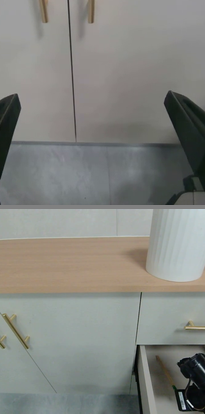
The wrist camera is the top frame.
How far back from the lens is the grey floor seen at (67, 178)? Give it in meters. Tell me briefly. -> The grey floor seen at (67, 178) lies at roughly 0.694 meters from the camera.
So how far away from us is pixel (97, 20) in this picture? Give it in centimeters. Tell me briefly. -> Seen from the camera, pixel (97, 20) lies at a depth of 35.1 centimeters.
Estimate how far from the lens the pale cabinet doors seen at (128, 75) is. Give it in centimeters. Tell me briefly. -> The pale cabinet doors seen at (128, 75) sits 45.5 centimeters from the camera.
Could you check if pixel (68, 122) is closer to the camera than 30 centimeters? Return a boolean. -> False
